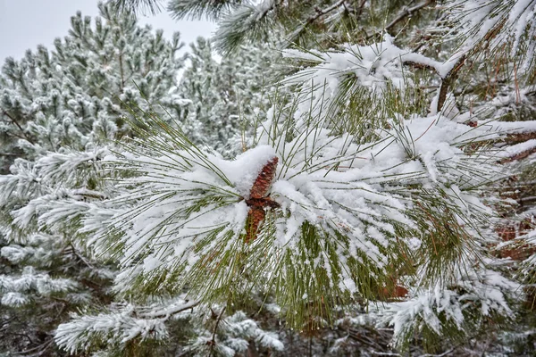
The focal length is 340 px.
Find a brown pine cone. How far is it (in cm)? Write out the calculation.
Position in the image: (263, 179)
Edge pixels: (254, 197), (276, 157)
Apparent size = √((276 - 254)² + (197 - 157)²) = 46 px
Actual size ≈ 4.3 cm
Depth = focal length × actual size / apparent size = 340 × 4.3 / 46 = 31.8 cm
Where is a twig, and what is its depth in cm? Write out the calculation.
Position in the image: (449, 81)
Edge pixels: (437, 111), (464, 54)
Apparent size = √((464 - 437)² + (111 - 54)²) = 63 px
Actual size ≈ 8.6 cm
Depth = focal length × actual size / apparent size = 340 × 8.6 / 63 = 46.4 cm
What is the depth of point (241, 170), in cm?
32.4
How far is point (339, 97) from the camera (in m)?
0.499
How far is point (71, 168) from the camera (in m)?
0.696
